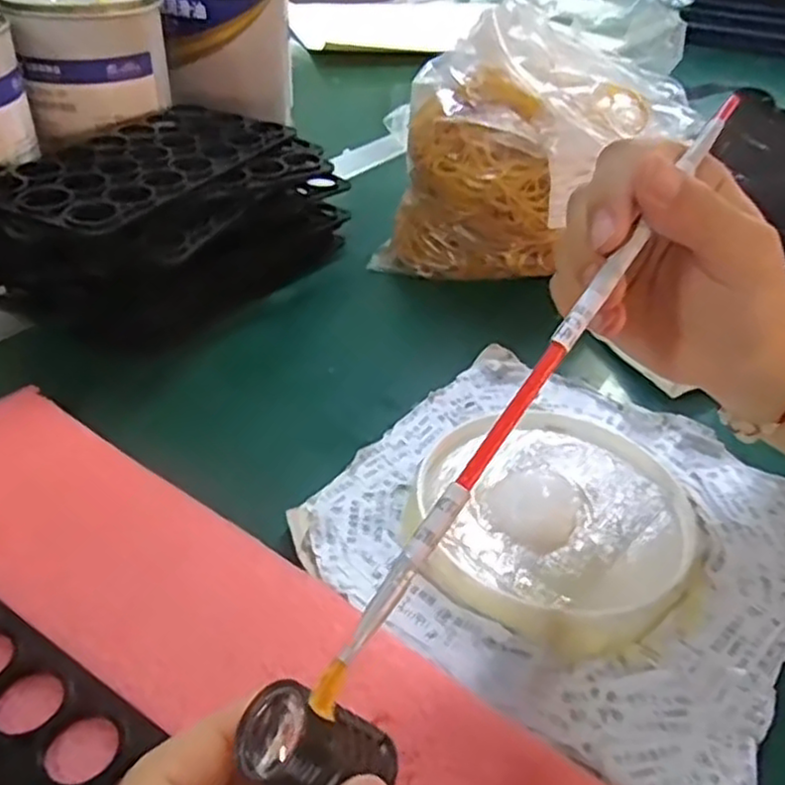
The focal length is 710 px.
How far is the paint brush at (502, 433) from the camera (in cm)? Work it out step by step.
Edge pixels: (726, 102), (317, 716)
Actual size across the view ≈ 21.7 cm
Size in the image = √((726 - 317)² + (716 - 102)²) = 738 px
Distance from the camera = focal length · actual size / size in the image = 710 · 21.7 / 738 = 20.9 cm
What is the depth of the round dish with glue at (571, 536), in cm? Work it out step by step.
Edge pixels: (422, 460), (680, 599)
Actual size across the view ≈ 13.1 cm
Size in the image = √((680 - 422)² + (599 - 460)²) = 293 px
Distance from the camera = focal length · actual size / size in the image = 710 · 13.1 / 293 = 31.7 cm
